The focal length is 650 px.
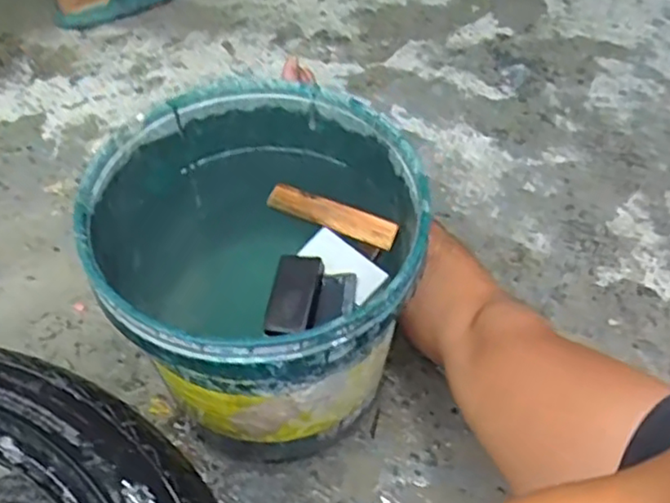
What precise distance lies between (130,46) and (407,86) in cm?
55.0

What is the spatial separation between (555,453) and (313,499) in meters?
0.306

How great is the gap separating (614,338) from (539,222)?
0.668 ft

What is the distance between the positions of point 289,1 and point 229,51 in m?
0.218

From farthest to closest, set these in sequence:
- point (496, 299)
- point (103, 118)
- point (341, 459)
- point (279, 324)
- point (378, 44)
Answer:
point (378, 44) → point (103, 118) → point (341, 459) → point (496, 299) → point (279, 324)

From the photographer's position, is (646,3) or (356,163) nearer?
(356,163)

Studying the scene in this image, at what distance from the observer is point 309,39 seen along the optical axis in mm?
1260

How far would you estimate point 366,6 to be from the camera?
1339mm

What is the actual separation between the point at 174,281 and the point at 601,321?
0.561 m

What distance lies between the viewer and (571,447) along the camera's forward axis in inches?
20.57

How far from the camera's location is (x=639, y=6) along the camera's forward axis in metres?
1.336

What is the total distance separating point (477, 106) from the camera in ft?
3.717

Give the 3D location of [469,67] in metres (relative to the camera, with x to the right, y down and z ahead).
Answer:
(0.250, -0.341, 1.196)

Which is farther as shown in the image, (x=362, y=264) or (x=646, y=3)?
(x=646, y=3)

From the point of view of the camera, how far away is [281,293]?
0.582 meters

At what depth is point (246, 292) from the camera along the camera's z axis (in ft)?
2.750

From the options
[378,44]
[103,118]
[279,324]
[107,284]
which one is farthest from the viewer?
[378,44]

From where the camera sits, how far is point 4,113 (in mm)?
1139

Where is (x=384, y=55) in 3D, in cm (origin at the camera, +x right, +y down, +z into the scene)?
(9.4, -37.1, 122.4)

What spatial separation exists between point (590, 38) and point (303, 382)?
1.021 m

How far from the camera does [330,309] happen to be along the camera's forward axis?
599 mm

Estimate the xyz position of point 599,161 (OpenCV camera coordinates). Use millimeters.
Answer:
(434, -148, 1059)

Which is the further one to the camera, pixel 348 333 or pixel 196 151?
pixel 196 151
